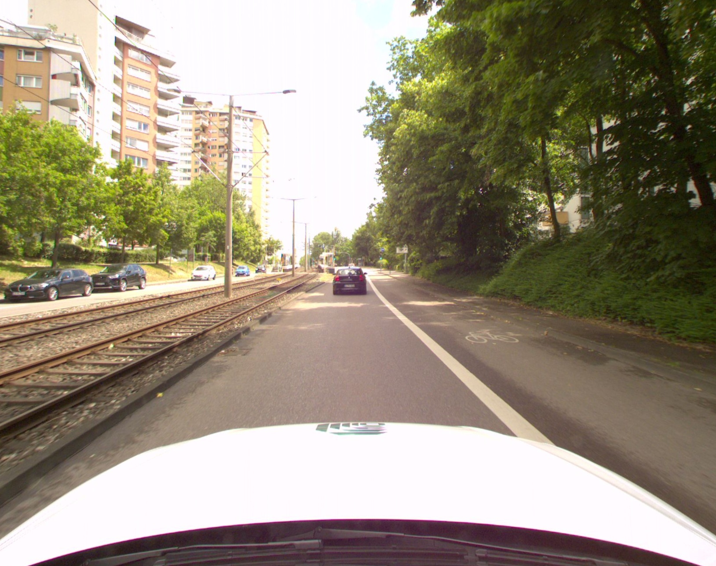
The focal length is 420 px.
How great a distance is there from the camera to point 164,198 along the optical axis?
141 ft

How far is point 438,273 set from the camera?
31.8 metres

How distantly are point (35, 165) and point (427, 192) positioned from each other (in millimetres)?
18382

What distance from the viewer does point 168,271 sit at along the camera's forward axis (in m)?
43.6

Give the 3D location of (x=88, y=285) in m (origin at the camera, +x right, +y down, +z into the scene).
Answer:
(-13.72, 0.12, 21.05)

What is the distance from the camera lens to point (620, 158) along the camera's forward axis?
28.0ft

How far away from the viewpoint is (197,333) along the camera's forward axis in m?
10.0

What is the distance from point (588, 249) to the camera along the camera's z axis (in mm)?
12869

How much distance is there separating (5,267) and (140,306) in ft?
49.6

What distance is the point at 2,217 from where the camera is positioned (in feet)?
64.3

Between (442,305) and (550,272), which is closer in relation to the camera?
(550,272)

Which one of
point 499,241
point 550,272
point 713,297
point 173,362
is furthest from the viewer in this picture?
point 499,241

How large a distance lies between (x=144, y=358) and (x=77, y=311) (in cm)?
822

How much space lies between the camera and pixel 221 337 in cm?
872

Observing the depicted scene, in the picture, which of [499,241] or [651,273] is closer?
[651,273]

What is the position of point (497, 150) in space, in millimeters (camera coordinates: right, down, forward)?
(2919, -2749, 8887)

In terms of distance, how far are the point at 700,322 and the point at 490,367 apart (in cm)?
413

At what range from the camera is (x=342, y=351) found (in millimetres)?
7479

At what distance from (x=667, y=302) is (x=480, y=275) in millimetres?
15040

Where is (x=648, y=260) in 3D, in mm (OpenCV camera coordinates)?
(5922, -473, 8845)

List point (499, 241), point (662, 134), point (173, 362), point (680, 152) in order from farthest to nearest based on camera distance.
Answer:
point (499, 241)
point (662, 134)
point (680, 152)
point (173, 362)

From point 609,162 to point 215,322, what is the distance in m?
10.5
